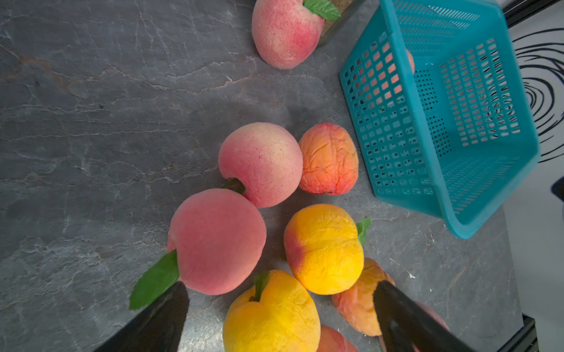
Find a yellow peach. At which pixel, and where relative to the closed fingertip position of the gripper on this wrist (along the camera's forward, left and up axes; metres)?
(272, 314), offset (0.047, 0.006, -0.042)

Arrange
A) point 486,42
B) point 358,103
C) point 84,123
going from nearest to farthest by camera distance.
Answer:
1. point 84,123
2. point 358,103
3. point 486,42

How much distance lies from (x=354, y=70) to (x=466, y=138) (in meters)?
0.330

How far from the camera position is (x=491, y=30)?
34.6 cm

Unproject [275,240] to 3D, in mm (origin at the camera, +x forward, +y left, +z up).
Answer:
(217, 5, -65)

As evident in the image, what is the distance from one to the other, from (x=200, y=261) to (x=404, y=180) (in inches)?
8.98

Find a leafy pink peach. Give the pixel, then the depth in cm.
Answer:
(216, 240), 12.4 cm

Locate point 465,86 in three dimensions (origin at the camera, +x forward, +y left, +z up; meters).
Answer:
(0.389, -0.366, 0.170)

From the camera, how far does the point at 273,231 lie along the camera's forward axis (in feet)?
0.712

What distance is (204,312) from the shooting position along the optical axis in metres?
0.178

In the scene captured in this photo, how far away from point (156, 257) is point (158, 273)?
0.200ft

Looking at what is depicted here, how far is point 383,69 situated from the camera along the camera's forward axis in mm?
209

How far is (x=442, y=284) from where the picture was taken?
0.347 meters

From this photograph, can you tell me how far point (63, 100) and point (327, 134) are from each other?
21.9cm

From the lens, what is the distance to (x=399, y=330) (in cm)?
7.7

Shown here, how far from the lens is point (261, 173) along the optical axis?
0.491 feet

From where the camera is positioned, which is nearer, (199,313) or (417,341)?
(417,341)

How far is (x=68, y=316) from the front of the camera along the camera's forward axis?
14.1cm

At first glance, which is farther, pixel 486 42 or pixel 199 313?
pixel 486 42
